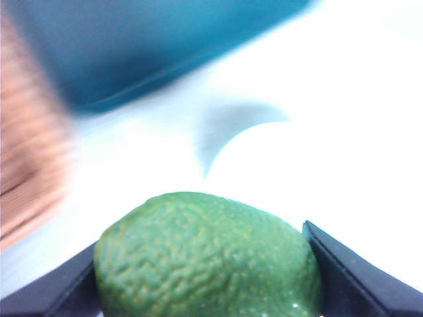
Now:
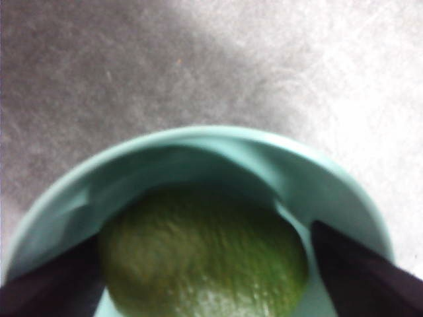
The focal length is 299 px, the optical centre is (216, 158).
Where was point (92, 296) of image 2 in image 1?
on the gripper
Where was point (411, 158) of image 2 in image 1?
[358, 176]
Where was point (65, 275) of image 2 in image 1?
on the gripper
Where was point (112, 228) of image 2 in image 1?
on the gripper
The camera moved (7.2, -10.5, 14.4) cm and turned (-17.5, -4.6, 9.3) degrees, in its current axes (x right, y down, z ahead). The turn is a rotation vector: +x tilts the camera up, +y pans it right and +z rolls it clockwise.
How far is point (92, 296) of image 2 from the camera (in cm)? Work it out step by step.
Match in image 1: it moves with the camera, so can't triangulate
Depth by eye ≈ 10.2 cm
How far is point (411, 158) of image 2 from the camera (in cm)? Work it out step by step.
Match in image 1: (358, 176)
Lens distortion: small
With the camera's turn undone = (358, 176) rotated by (17.5, 4.6, -9.3) degrees = (389, 54)
Parallax in y = 54 − 158 = -104 px
Pixels from centre = 54 − 158 = -104 px
Depth = (focal length × move down − pixels from centre × move ahead) ÷ parallax = (299 × (-10.5) − (-104) × 14.4) ÷ (-104) = (-3139.5 − (-1497.6)) ÷ (-104) = -1641.9 ÷ (-104) = 15.8 cm
